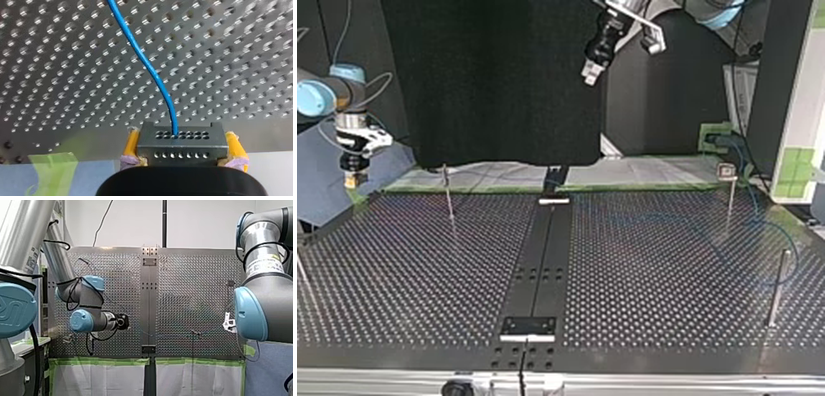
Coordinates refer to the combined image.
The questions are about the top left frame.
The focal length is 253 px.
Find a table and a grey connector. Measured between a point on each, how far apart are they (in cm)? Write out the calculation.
Table: at (273, 57), depth ≈ 26.8 cm
Grey connector: at (180, 143), depth ≈ 11.6 cm
Gap across the image ≈ 11.8 cm
Depth gap = 26.8 − 11.6 = 15.2 cm
Straight-line distance = √(gap across the image² + depth gap²) = √(11.8² + 15.2²) = 19.2 cm
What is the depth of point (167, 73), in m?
0.285
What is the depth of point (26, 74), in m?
0.297
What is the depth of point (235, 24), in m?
0.250
